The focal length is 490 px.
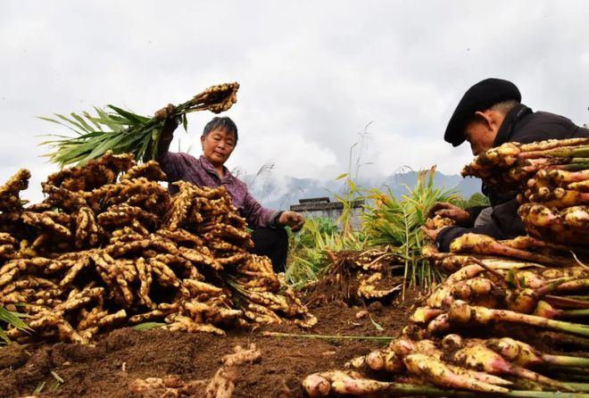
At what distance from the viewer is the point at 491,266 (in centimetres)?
145

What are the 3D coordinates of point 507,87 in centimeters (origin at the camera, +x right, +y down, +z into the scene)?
(135, -71, 309)

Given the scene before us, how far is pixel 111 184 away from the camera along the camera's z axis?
255 cm

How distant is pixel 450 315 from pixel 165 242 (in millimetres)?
1541

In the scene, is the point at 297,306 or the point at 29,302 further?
the point at 297,306

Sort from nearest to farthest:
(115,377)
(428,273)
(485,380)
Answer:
(485,380), (115,377), (428,273)

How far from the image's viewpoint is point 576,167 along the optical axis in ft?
4.51

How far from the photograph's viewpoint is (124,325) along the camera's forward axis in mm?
2221

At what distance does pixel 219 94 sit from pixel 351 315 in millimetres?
1698

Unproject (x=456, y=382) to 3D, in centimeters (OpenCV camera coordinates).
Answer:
(36, 41, 109)

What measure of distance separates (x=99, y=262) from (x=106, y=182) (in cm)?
58

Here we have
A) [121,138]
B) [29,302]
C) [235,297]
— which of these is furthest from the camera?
[121,138]

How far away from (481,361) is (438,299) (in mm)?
302

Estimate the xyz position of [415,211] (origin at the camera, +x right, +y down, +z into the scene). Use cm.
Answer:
(107, 11, 431)

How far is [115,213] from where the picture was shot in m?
2.36

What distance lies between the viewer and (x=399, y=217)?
4.35 meters

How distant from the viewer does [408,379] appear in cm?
123

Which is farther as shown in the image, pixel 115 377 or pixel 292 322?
pixel 292 322

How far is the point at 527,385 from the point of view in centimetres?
108

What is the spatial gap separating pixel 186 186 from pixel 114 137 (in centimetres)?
72

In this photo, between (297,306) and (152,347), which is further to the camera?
(297,306)

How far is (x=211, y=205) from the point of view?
2.68 metres

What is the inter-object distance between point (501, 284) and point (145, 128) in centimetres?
244
